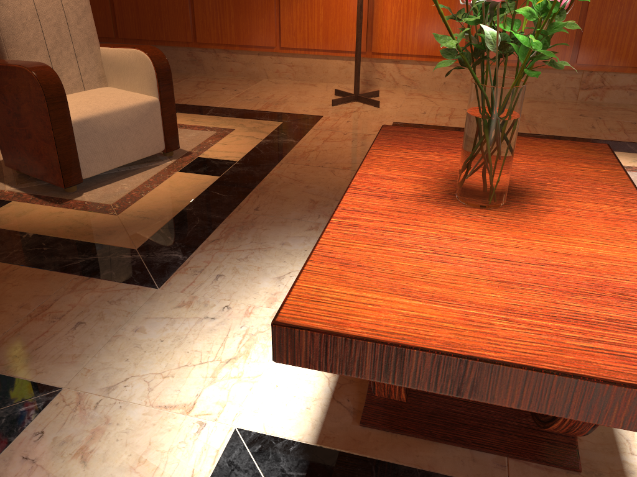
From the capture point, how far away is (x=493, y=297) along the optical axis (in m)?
0.97

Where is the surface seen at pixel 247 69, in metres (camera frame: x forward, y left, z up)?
(5.02, 0.64, 1.34)

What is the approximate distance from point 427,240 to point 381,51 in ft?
12.2

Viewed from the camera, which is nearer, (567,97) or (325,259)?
(325,259)

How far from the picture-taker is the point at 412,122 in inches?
150

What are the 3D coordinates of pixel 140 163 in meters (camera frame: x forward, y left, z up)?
(3.03, 0.98, 0.29)

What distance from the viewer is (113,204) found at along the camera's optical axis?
2.55 m

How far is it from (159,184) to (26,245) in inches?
29.0

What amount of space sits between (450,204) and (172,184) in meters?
1.80

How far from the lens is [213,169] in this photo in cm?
296

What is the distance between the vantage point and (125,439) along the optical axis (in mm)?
1343

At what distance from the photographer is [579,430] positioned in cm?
108

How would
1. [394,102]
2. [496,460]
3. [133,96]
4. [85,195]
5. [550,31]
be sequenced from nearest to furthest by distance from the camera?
[550,31], [496,460], [85,195], [133,96], [394,102]

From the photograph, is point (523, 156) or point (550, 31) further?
point (523, 156)

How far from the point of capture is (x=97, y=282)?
1.96 metres

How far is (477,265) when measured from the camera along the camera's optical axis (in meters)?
1.07

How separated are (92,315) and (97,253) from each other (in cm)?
42

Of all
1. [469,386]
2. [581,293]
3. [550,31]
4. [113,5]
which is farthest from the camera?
[113,5]

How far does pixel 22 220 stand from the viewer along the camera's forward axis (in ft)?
7.87

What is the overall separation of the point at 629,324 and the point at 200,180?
7.39 feet

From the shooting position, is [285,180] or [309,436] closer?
[309,436]

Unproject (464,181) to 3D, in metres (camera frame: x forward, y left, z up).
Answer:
(1.29, -0.34, 0.08)

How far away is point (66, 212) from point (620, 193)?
85.7 inches
